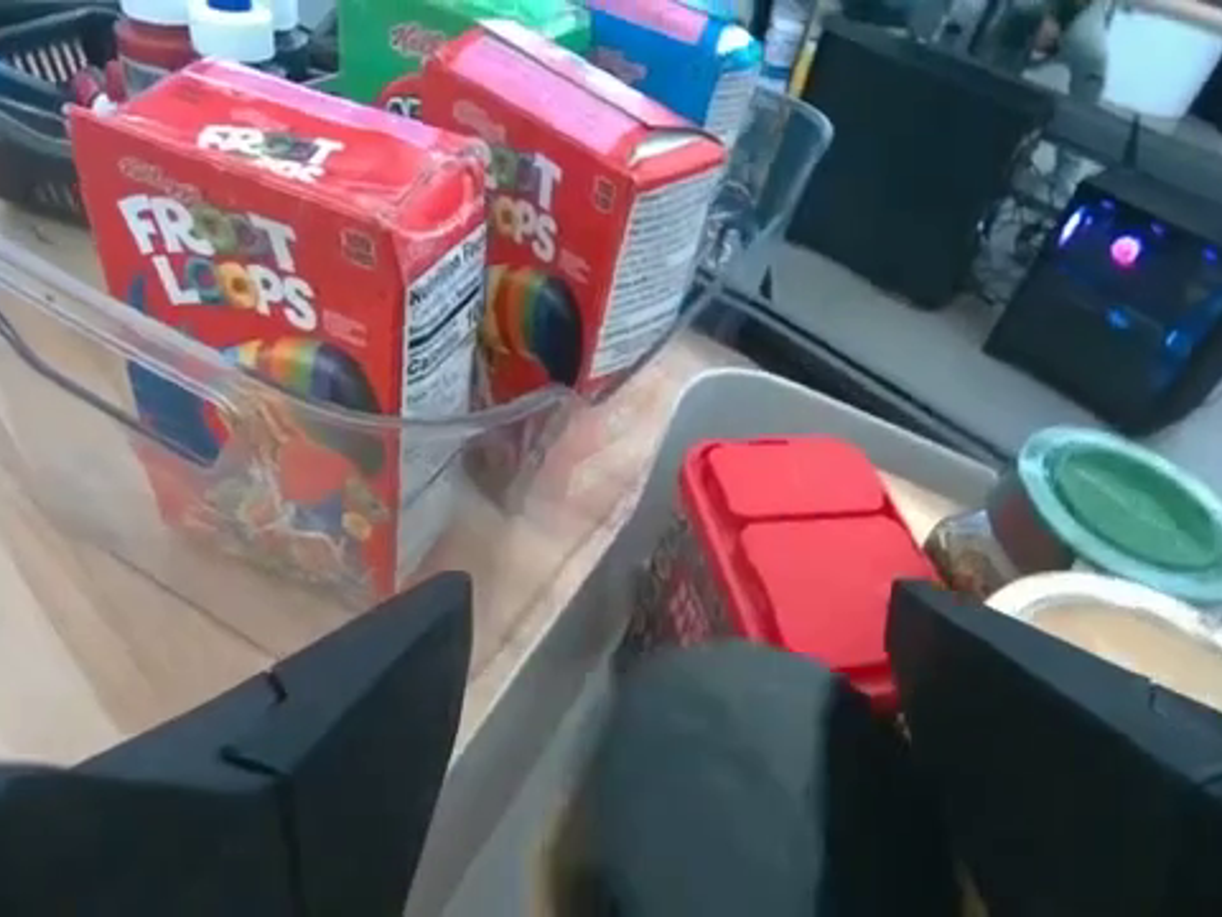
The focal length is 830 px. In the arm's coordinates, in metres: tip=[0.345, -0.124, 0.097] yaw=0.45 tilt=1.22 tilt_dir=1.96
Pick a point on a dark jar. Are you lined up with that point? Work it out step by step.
Dark jar: at (731, 780)
Spot straight below the gripper: (691, 630)
Error right in the picture ≈ 0.003 m
Error up in the picture ≈ -0.022 m
Picture right, in the arm's axes = (cos(yaw), sin(yaw)) = (cos(0.45), sin(0.45)) = (0.900, 0.435)
Picture up, in the arm's axes = (-sin(yaw), cos(yaw)) = (-0.435, 0.900)
Move = error right * picture right + error up * picture up = 0.003 * (0.900, 0.435) + (-0.022) * (-0.435, 0.900) = (0.012, -0.018) m
New position = tip + move = (0.345, -0.124) + (0.012, -0.018) = (0.357, -0.142) m
Distance to move = sqrt(0.012^2 + (-0.018)^2) = 0.022 m
Lined up (within 0.02 m)? 0.022 >= 0.02, so no
